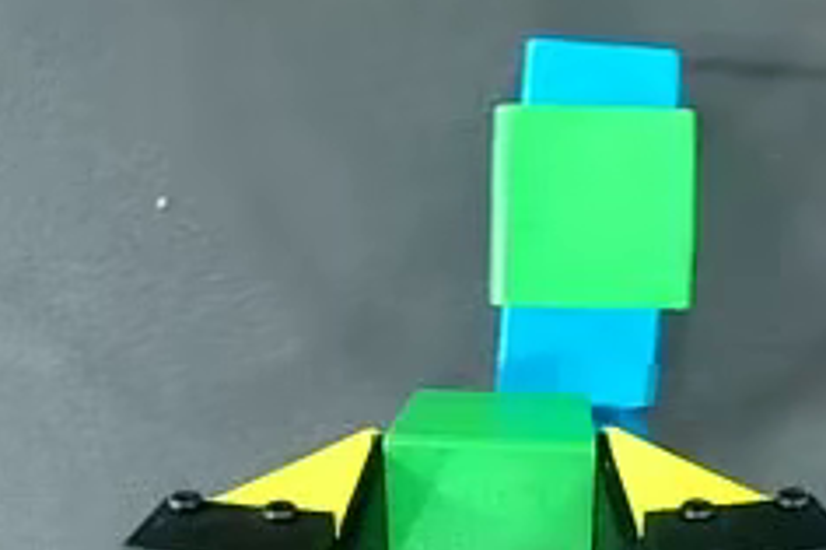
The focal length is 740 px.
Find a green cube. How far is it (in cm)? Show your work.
Pixel: (589, 180)
Opposite edges: (593, 106), (593, 306)
Apparent size = 306 − 106 = 200 px
Real size ≈ 2.9 cm
Distance from the camera = focal length × real size ÷ apparent size = 740 × 2.9 ÷ 200 = 10.7 cm
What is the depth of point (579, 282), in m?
0.108
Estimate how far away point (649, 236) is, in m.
0.108
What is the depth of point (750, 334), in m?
0.164
